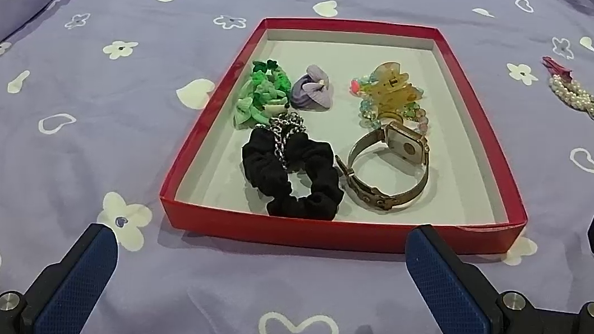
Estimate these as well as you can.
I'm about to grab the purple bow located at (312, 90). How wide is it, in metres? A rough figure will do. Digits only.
0.04
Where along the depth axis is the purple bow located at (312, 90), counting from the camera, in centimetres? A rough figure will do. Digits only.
29
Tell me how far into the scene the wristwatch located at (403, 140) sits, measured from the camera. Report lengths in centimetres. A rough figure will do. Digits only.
23
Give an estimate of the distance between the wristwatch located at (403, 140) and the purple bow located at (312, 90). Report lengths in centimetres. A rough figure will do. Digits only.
10
